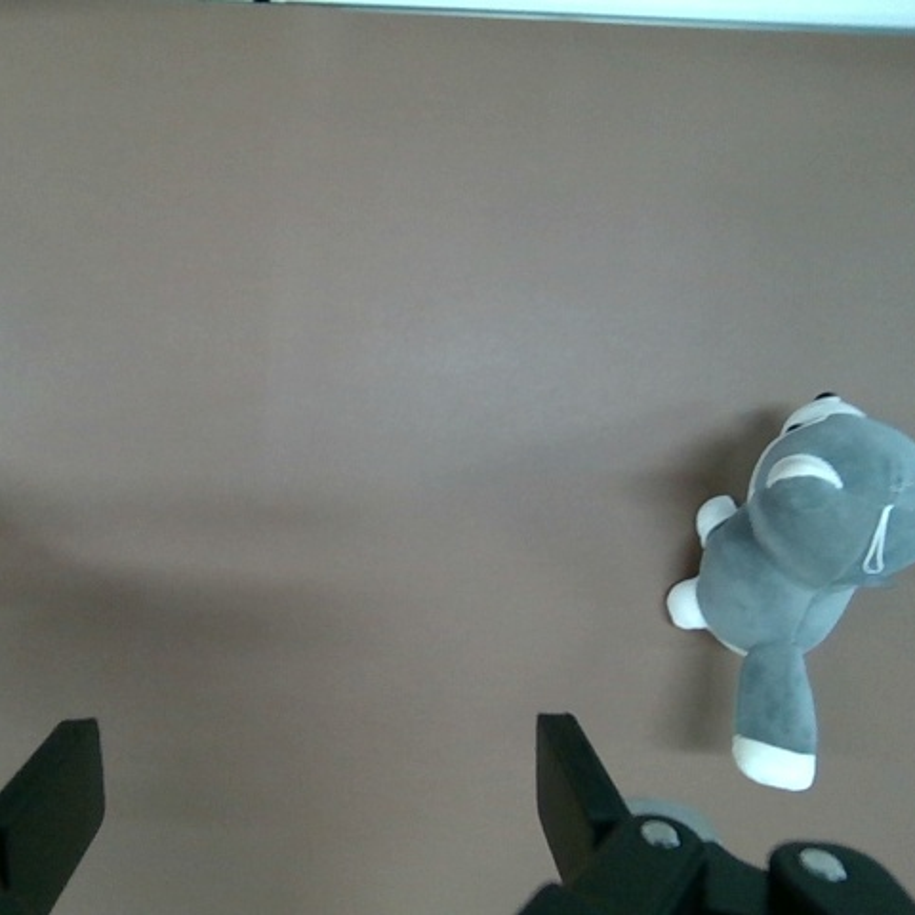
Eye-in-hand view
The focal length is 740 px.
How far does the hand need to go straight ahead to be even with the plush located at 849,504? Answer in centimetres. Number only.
29.0
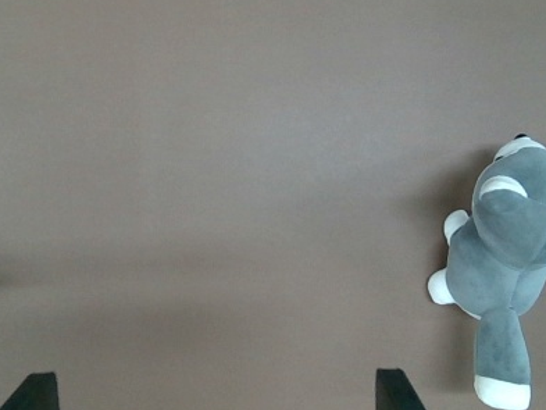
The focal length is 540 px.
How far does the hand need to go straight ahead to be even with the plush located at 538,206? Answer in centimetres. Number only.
32.2
